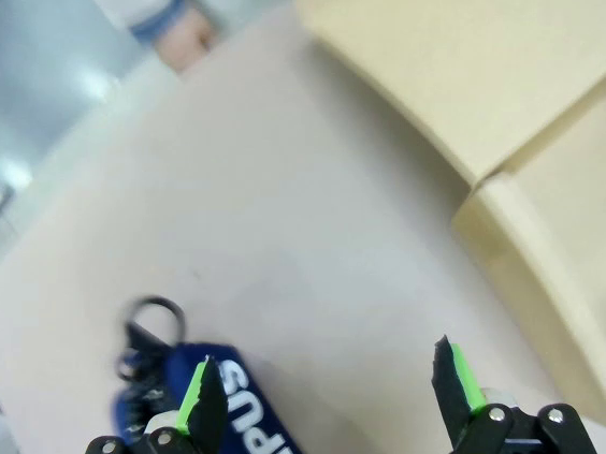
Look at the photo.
Q1. How far are the spot at pixel x=146, y=448 and the spot at pixel x=431, y=337 from each other in cm?
A1. 23.3 centimeters

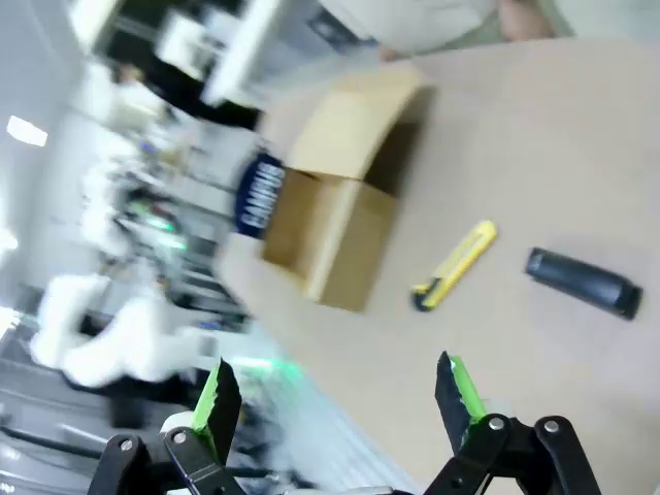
Q2. How far are the spot at pixel x=241, y=367 and the spot at pixel x=547, y=210 from each other in cm?
A2. 87.7 centimeters

